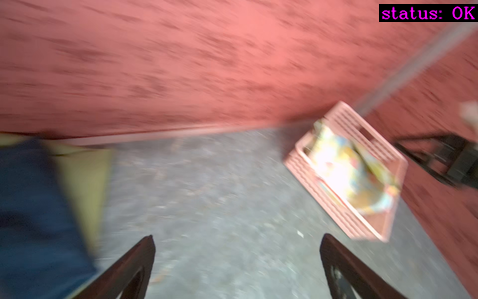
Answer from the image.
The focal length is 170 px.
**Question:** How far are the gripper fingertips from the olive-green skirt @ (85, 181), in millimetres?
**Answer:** The olive-green skirt @ (85, 181) is 316 millimeters away.

